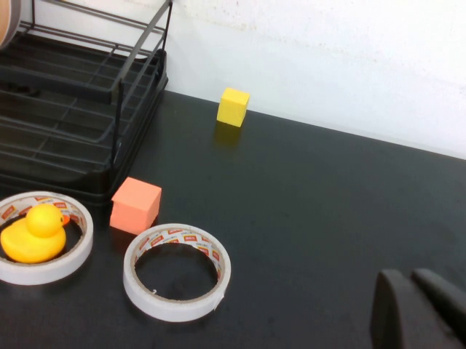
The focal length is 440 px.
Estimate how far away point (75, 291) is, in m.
0.38
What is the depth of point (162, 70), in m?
0.65
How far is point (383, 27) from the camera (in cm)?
60.9
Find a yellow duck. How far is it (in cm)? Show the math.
Location: (34, 239)
Endpoints: (24, 218), (53, 256)
Size in the image = √((53 - 24)² + (256 - 218)²) = 48 px
Physical size ≈ 4.2 cm
Depth = focal length × physical size / size in the image = 440 × 4.2 / 48 = 38.5 cm
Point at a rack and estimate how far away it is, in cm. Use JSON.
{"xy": [78, 105], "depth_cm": 56.0}
